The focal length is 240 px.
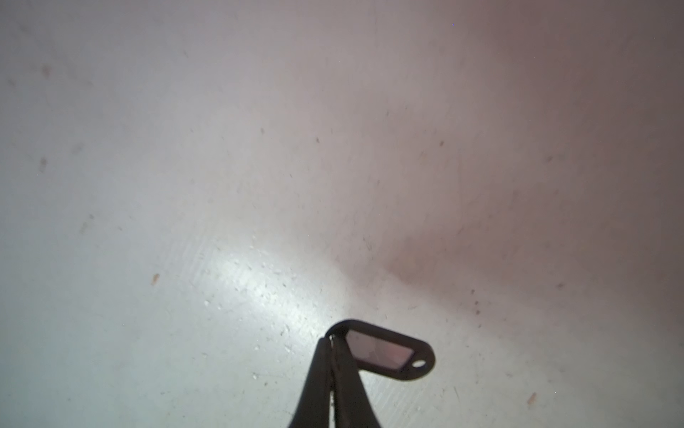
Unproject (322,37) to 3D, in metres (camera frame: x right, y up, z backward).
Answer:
(-0.004, 0.097, -0.141)

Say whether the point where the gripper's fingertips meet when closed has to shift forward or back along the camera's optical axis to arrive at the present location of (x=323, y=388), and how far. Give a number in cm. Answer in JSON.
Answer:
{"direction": "back", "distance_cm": 2.8}

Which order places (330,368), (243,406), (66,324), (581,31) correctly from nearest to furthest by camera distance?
(330,368) < (581,31) < (243,406) < (66,324)

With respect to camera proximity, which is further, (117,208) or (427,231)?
(117,208)

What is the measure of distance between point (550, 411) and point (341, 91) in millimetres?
204

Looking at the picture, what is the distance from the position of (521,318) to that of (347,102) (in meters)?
0.150

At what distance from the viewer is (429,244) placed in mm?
138

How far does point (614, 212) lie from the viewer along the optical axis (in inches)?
4.79

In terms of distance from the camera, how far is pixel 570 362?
12.9 cm

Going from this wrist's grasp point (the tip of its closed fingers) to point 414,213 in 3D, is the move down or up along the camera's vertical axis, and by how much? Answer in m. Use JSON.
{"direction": "up", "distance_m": 0.051}

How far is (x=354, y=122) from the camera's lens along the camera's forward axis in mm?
141

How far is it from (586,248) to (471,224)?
0.187ft

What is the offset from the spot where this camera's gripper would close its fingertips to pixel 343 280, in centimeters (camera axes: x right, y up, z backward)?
(0.8, 1.3, -5.2)

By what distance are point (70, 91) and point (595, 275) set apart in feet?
1.148

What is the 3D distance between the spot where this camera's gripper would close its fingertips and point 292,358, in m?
0.076

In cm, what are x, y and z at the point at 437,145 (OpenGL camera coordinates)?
(6.0, 3.6, -13.4)

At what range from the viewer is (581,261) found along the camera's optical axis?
125 mm

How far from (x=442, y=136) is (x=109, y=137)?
0.734ft

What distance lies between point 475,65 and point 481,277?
108 millimetres

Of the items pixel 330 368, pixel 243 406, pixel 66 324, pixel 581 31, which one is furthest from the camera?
pixel 66 324

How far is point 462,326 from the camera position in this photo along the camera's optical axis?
0.138 metres

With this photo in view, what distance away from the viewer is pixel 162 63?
0.160m

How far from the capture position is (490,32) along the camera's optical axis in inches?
4.96

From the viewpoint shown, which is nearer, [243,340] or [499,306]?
[499,306]

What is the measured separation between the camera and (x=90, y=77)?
0.559 feet

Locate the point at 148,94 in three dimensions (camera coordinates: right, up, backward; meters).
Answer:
(-0.124, 0.076, -0.163)

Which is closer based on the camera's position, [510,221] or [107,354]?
[510,221]
